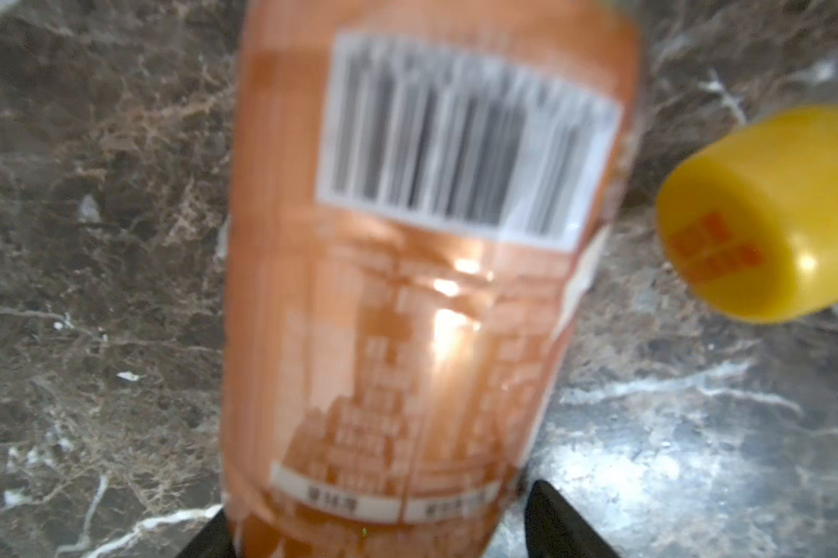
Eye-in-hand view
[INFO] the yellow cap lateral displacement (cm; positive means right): +5.5
